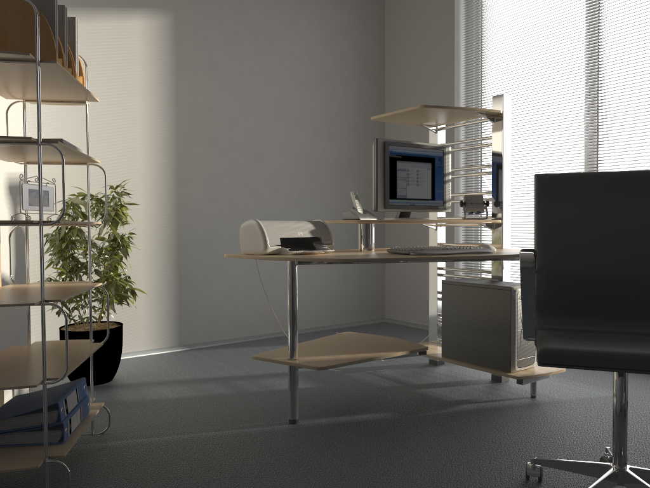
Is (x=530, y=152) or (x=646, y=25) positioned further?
(x=530, y=152)

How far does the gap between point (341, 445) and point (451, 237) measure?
2.57 metres

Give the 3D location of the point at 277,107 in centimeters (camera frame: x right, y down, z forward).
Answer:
(-37, -106, 437)

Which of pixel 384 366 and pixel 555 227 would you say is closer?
pixel 555 227

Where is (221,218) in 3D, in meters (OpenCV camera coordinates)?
(-0.75, -0.19, 4.11)

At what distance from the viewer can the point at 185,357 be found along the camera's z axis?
3.71 metres

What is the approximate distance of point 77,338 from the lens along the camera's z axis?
2.98 m

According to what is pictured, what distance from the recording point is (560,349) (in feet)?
4.87

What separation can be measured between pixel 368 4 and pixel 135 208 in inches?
107

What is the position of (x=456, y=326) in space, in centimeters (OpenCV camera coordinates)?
(70, 44, 302)

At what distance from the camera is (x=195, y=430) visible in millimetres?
2378

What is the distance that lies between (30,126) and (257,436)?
2.35m

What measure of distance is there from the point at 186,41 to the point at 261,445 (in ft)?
9.43

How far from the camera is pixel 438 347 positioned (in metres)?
3.35

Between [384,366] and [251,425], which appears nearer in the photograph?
[251,425]

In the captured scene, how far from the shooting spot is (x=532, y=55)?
3.94 metres

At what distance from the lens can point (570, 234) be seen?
1943mm

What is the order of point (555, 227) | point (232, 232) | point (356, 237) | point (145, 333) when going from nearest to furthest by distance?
point (555, 227) < point (145, 333) < point (232, 232) < point (356, 237)

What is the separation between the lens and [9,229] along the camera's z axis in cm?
244

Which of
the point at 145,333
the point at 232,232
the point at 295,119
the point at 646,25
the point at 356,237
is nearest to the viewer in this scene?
the point at 646,25

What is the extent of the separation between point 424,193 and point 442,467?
4.91 ft

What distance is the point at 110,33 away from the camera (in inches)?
143

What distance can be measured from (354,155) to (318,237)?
216 centimetres
